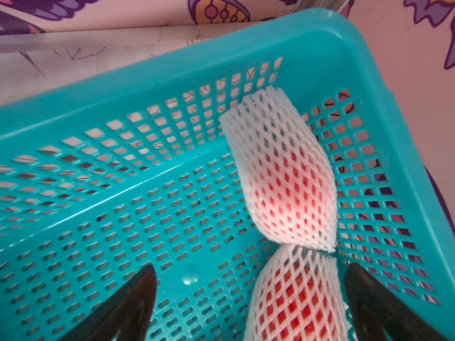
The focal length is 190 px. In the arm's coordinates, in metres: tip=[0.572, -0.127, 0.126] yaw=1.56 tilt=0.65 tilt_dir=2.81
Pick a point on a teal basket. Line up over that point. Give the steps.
Teal basket: pixel (110, 190)
Spot straight below the gripper: (227, 234)
Gap right in the image: about -0.104 m
Gap up in the image: about 0.039 m
Image right, in the arm's axes = (cos(yaw), sin(yaw)) = (cos(1.56), sin(1.56)) = (0.011, 1.000)
Image up, in the arm's axes = (-sin(yaw), cos(yaw)) = (-1.000, 0.011)
Move = gap right * image right + gap up * image up = -0.104 * (0.011, 1.000) + 0.039 * (-1.000, 0.011) = (-0.040, -0.104) m
New position = tip + move = (0.572, -0.127) + (-0.040, -0.104) = (0.532, -0.231) m
Distance to move = sqrt((-0.040)^2 + (-0.104)^2) = 0.111 m
Lined up before the move (within 0.02 m)? 0.111 >= 0.02, so no
